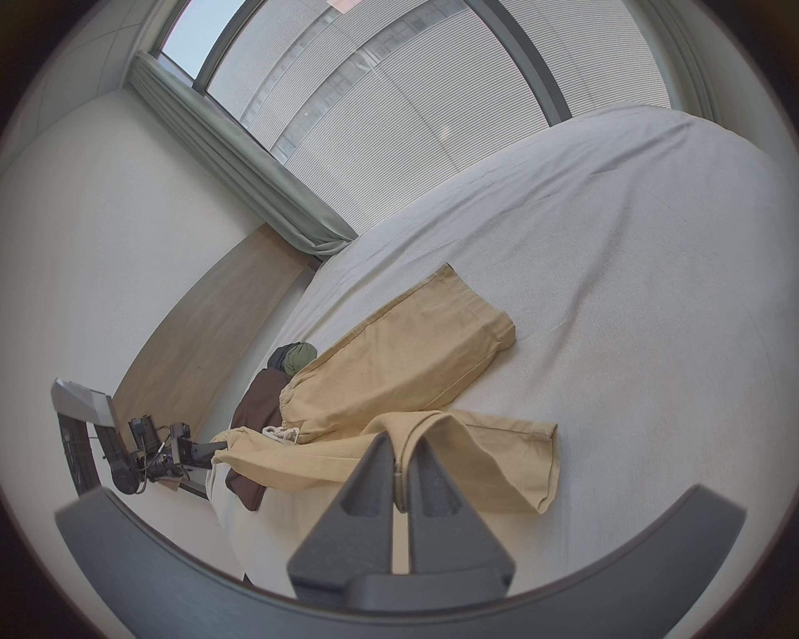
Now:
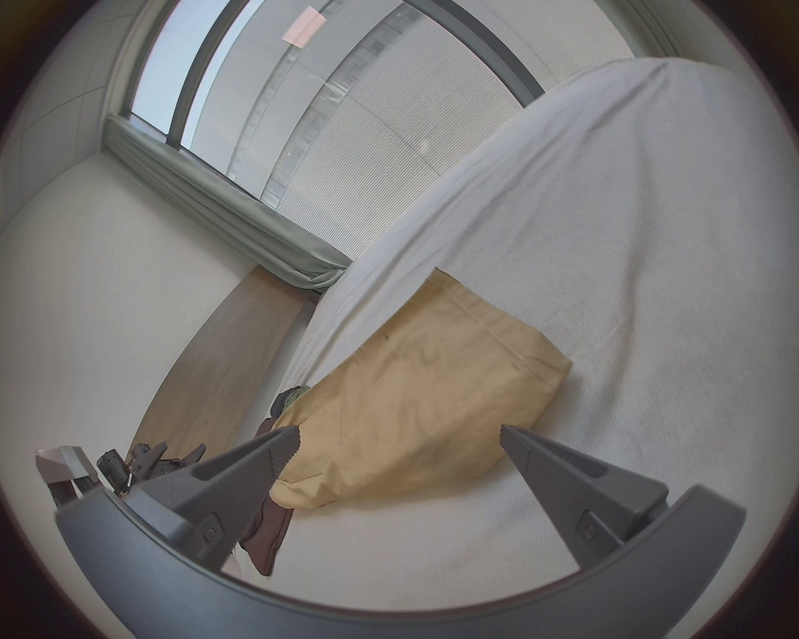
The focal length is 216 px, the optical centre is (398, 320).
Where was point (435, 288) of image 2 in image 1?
[439, 278]
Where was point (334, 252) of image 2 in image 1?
[342, 224]
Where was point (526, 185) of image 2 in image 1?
[529, 207]
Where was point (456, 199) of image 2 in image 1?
[468, 201]
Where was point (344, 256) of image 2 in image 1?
[351, 229]
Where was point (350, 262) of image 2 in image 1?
[356, 236]
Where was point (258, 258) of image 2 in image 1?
[267, 217]
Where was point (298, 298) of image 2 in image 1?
[299, 262]
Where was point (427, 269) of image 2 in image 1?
[434, 260]
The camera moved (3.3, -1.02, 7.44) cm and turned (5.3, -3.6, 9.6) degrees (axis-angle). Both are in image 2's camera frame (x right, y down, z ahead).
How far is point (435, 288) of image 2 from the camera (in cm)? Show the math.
Match in image 1: (439, 278)
Lens distortion: small
Without the rotation = (439, 278) rotated by (-5.3, 3.6, -9.6) degrees = (447, 291)
Disparity in x = 447 - 435 = 12 px
Pixels from centre = 447 - 398 = 49 px
Depth = (focal length * move right - pixels from centre * move ahead) / disparity = (216 * 3.3 - 49 * 7.44) / 12 = (712.8 - 364.56) / 12 = 348.24 / 12 = 29.0 cm
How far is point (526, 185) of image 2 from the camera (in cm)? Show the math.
Match in image 1: (529, 207)
Lens distortion: too large to triangulate
Estimated depth: about 28.0 cm
